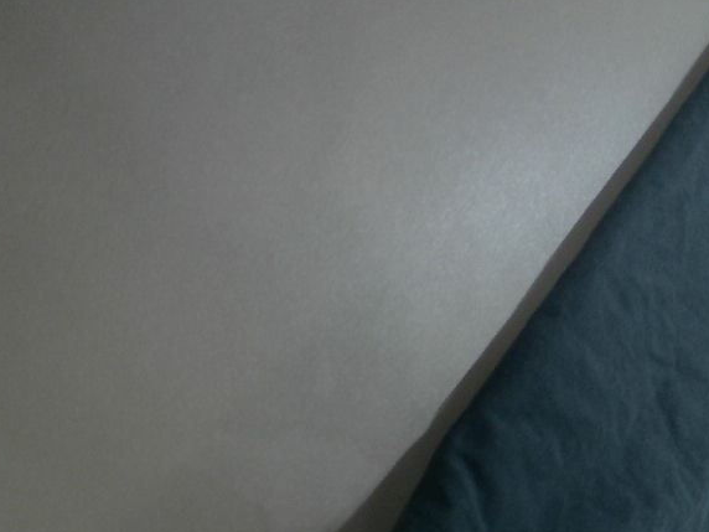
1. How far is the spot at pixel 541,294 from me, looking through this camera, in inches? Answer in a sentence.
In this image, the depth of the spot at pixel 541,294 is roughly 8.1 inches.
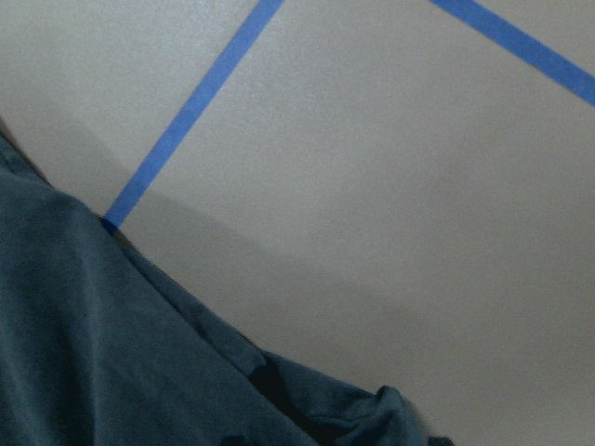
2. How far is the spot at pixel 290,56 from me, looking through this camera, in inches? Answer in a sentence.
In this image, the depth of the spot at pixel 290,56 is roughly 7.9 inches.
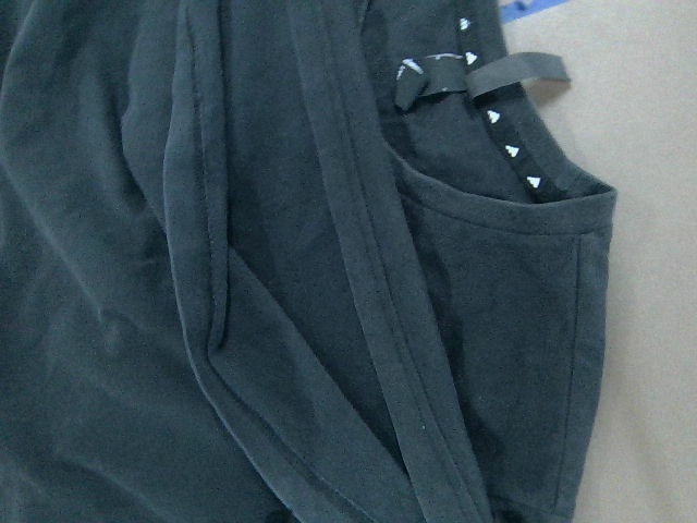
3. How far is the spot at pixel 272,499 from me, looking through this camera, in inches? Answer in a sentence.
In this image, the depth of the spot at pixel 272,499 is roughly 10.1 inches.
